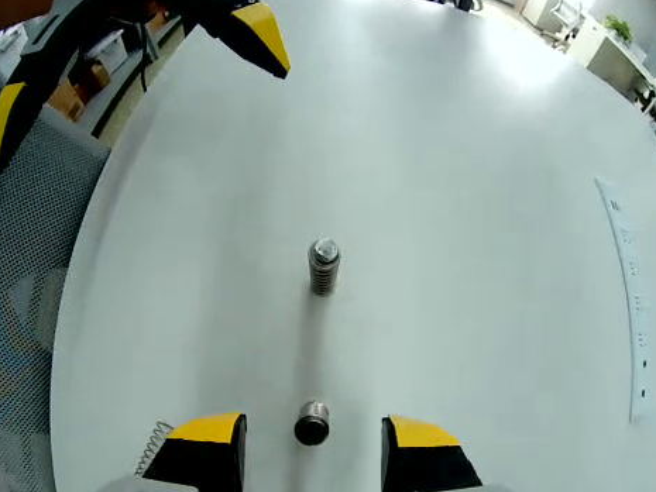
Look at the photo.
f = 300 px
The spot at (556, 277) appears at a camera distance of 202 millimetres.
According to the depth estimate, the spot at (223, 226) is 205 millimetres from the camera.
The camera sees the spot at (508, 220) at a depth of 220 millimetres.
